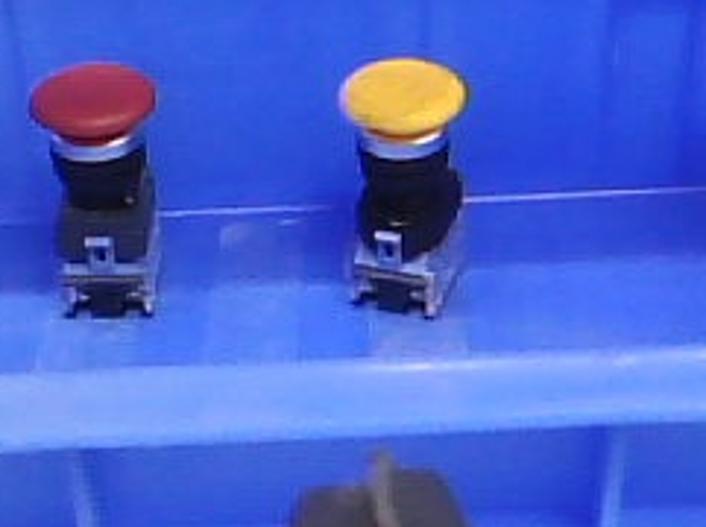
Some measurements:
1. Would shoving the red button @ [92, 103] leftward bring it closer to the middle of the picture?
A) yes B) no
B) no
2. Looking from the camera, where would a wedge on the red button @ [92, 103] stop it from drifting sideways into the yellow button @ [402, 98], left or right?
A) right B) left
A) right
